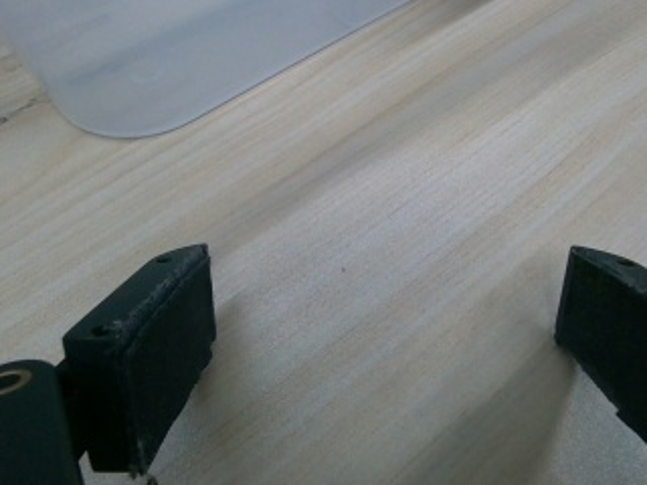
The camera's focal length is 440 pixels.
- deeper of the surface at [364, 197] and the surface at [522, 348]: surface at [364, 197]
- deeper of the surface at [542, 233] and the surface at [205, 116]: surface at [205, 116]
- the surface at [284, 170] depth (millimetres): 128
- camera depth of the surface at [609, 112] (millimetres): 134
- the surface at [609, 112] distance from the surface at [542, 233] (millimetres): 54
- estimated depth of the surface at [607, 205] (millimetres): 118
